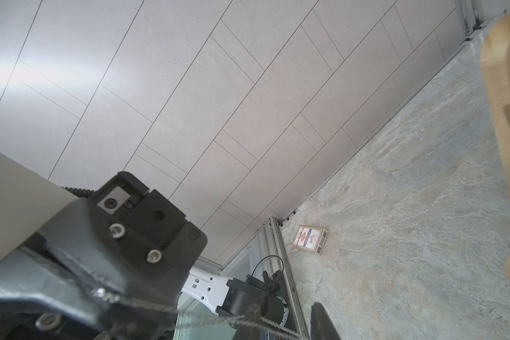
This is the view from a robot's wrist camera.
**tcp to the card pack at x=309, y=239 along the approach axis, how far
Measure in inches. No need to be exact. Leave out the unit.**
14

